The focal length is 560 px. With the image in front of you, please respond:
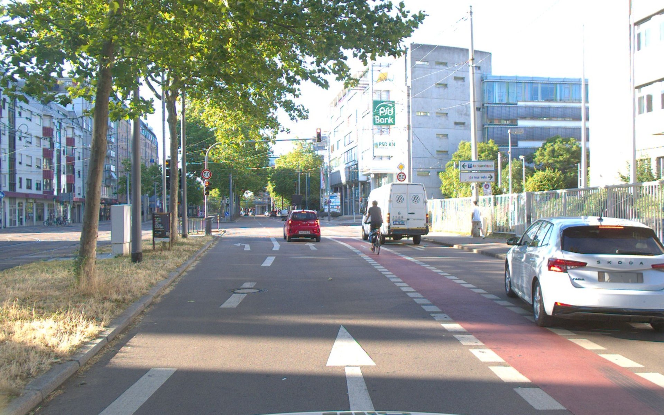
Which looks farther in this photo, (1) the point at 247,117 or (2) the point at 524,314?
(1) the point at 247,117

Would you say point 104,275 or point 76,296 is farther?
point 104,275

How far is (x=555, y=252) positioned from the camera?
716cm

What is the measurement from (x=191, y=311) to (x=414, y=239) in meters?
18.5

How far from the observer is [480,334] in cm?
686

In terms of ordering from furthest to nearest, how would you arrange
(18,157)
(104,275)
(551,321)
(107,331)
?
(18,157) → (104,275) → (551,321) → (107,331)

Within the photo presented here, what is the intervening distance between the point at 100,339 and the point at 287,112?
53.0 feet

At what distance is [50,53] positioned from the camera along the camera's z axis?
25.5ft

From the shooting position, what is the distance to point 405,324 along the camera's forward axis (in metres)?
7.37

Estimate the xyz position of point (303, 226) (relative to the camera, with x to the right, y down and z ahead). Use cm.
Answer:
(-162, 99, 2635)

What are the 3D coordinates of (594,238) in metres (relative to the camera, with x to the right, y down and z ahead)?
(3.31, 0.41, 7.18)

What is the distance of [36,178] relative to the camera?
7280 cm

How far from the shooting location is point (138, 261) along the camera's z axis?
553 inches

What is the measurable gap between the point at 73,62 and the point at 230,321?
4470 mm

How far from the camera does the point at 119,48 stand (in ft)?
27.4

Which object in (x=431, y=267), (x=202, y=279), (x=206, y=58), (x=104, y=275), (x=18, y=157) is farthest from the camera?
(x=18, y=157)

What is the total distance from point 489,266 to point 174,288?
28.0 ft

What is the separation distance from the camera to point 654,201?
15456 millimetres

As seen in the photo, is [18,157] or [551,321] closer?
[551,321]

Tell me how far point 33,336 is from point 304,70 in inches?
311

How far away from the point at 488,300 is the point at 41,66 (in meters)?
8.06

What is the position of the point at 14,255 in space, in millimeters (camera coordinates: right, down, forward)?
(-12489, 1881, 21586)

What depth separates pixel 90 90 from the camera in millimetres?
10572
